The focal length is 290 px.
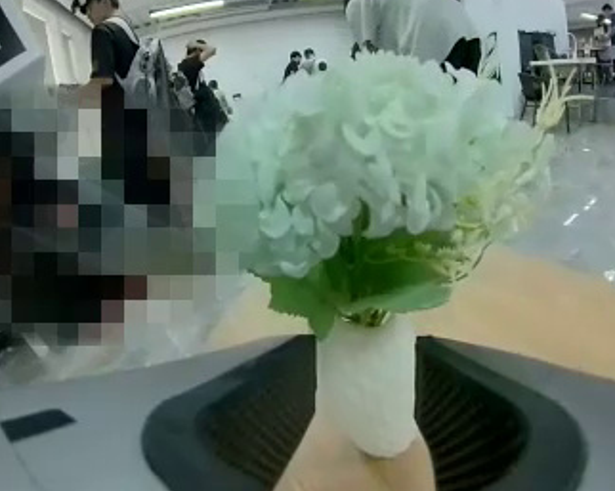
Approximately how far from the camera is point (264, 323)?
17.31 inches

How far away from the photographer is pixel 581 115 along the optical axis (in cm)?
224.9

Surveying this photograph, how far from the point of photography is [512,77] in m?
2.94

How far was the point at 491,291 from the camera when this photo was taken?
35.4 centimetres

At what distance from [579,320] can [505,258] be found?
0.16 metres

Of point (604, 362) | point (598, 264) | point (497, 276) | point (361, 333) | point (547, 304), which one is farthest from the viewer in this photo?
point (598, 264)

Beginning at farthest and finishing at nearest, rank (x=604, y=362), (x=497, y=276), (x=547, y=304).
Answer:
(x=497, y=276), (x=547, y=304), (x=604, y=362)

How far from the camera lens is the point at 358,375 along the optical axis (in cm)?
18.3

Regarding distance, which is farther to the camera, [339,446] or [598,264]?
[598,264]

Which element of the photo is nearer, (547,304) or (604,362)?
(604,362)

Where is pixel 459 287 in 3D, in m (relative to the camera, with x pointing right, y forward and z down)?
(0.215, 0.382, 0.067)

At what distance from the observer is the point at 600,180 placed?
1227 mm

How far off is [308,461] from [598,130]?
367.0 cm

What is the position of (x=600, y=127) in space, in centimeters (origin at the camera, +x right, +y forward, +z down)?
(316.8, 197.7, -119.2)

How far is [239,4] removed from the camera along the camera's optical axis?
4.15 meters

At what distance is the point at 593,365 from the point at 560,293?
0.12m

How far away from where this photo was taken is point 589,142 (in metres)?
1.75

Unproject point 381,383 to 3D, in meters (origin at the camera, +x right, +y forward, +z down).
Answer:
(0.046, 0.185, 0.094)

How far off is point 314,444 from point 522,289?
0.33 metres

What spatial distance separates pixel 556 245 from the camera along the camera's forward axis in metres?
0.97

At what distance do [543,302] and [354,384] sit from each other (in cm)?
29.5

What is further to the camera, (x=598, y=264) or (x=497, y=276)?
(x=598, y=264)

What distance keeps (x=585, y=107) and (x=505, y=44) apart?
154.1cm
